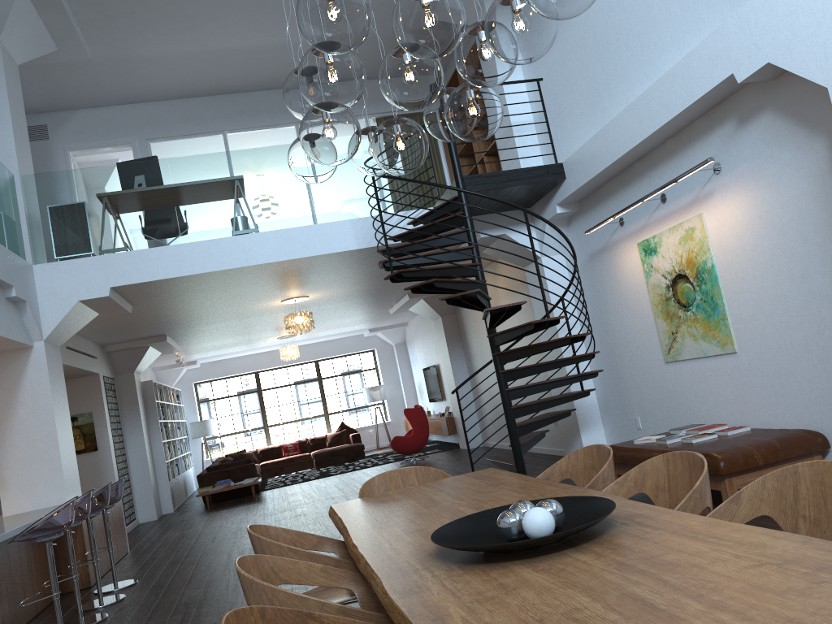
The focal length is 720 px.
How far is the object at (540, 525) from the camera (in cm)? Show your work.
Edge pixels: (521, 523), (555, 523)
Physical span ≈ 10.1 cm
Apparent span = 555 - 521 = 34 px
Distance = focal length · physical span / apparent span = 720 · 10.1 / 34 = 213.9 cm
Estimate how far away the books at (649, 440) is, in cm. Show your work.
Edge pixels: (633, 440), (665, 437)
Physical span ≈ 27.4 cm
Apparent span = √((665 - 633)² + (440 - 437)²) = 32 px
Distance = focal length · physical span / apparent span = 720 · 27.4 / 32 = 616.5 cm
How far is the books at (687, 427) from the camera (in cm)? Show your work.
Edge pixels: (669, 433), (703, 424)
Physical span ≈ 31.1 cm
Apparent span = √((703 - 669)² + (433 - 424)²) = 35 px
Distance = focal length · physical span / apparent span = 720 · 31.1 / 35 = 639.8 cm
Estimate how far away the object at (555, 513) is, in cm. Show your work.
Edge pixels: (539, 500), (561, 525)
Physical span ≈ 10.7 cm
Apparent span = √((561 - 539)² + (525 - 500)²) = 33 px
Distance = focal length · physical span / apparent span = 720 · 10.7 / 33 = 233.5 cm
